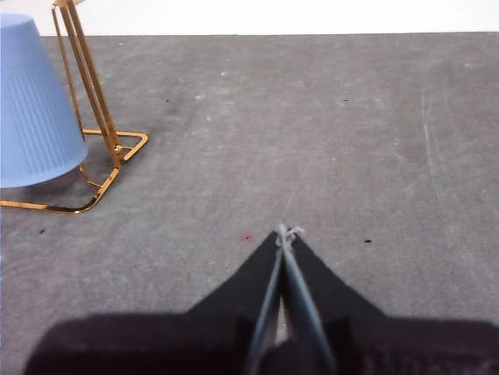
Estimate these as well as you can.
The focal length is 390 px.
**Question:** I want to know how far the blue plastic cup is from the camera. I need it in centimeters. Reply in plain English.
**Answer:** It's 28.0 centimeters away.

